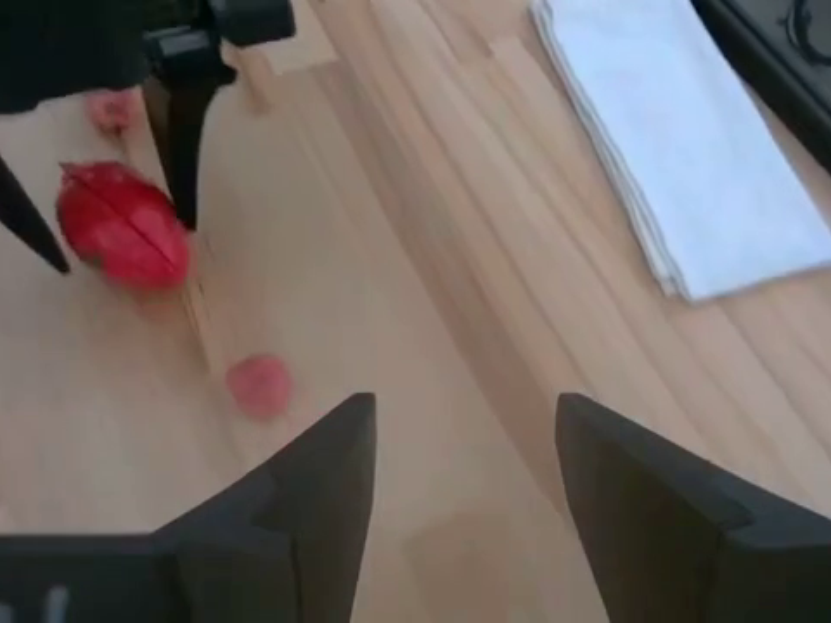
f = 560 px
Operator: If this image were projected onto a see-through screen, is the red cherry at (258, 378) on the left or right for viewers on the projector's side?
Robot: left
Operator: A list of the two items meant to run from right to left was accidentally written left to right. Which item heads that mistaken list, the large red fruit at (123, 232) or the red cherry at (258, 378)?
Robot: the large red fruit
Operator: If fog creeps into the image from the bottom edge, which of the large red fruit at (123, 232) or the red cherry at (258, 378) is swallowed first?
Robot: the red cherry
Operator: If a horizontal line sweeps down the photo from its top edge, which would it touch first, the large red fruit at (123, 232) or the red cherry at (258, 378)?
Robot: the large red fruit
